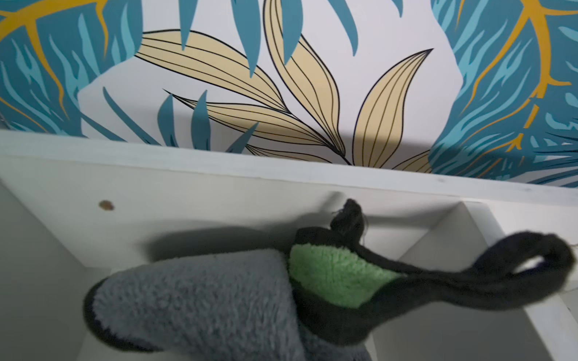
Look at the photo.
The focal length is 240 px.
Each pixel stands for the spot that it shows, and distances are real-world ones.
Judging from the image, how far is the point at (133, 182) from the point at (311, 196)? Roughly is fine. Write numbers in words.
Sixty-nine millimetres
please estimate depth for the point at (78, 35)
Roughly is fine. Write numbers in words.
Two hundred seventy-two millimetres
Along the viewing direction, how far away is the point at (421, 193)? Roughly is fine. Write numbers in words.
One hundred four millimetres
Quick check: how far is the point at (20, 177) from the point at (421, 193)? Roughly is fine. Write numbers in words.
One hundred fifty-five millimetres
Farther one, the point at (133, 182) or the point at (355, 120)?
The point at (355, 120)
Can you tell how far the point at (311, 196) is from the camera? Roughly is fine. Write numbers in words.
One hundred one millimetres
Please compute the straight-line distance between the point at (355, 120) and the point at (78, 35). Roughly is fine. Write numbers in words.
Three hundred sixty-one millimetres
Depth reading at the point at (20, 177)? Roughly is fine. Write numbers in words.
Eighty-six millimetres
